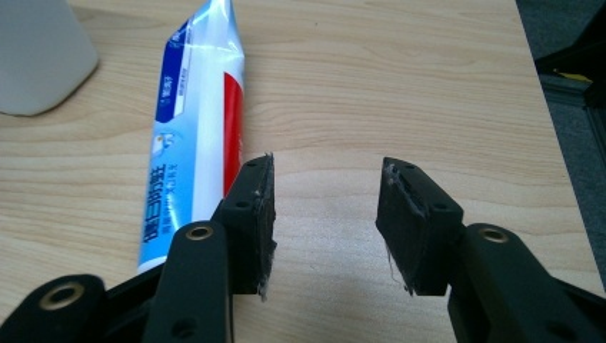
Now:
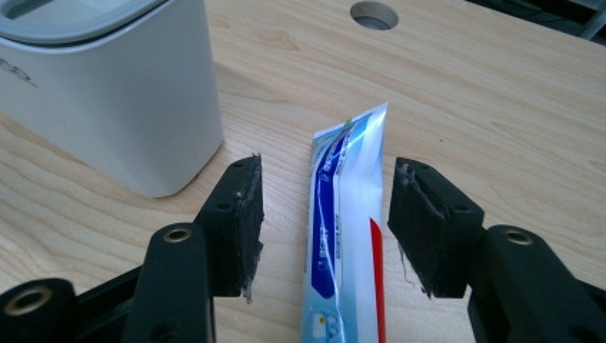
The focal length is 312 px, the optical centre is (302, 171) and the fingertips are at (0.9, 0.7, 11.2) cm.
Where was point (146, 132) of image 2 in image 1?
out of view
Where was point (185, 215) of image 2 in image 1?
[63, 126]
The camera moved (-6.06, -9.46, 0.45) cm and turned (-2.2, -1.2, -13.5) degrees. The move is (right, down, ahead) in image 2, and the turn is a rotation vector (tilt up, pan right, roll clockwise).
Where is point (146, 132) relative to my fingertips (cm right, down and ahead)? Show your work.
Match in image 1: out of view, so can't triangulate
Depth by eye ~ 13.8 cm
Right of the camera = (x - centre x) * depth / focal length = (146 - 302) * 13.8 / 312 = -6.9 cm
Down from the camera = (y - centre y) * depth / focal length = (132 - 171) * 13.8 / 312 = -1.7 cm
From the fingertips = (right, down, depth) - fingertips = (-6.9, -1.7, 13.8) - (0.9, 0.7, 11.2) = (-7.8, -2.4, 2.6) cm
Between the fingers? no
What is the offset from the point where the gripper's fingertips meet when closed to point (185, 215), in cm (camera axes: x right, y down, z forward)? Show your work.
Match in image 1: (63, 126)
Lens distortion: small
Corrected for the turn = (63, 126) rotated by (2.2, 1.2, 13.5) degrees = (89, 61)
Disparity in y = 61 - 215 = -154 px
Pixels from centre = 61 - 171 = -110 px
Depth = (focal length * move down - pixels from centre * move ahead) / disparity = (312 * (-9.46) - (-110) * 0.45) / (-154) = (-2951.52 - (-49.5)) / (-154) = -2902.02 / (-154) = 18.8 cm
Right of the camera = (x - centre x) * depth / focal length = (185 - 302) * 18.8 / 312 = -7.0 cm
Down from the camera = (y - centre y) * depth / focal length = (215 - 171) * 18.8 / 312 = 2.7 cm
From the fingertips = (right, down, depth) - fingertips = (-7.0, 2.7, 18.8) - (0.9, 0.7, 11.2) = (-7.9, 2.0, 7.6) cm
Between the fingers? no
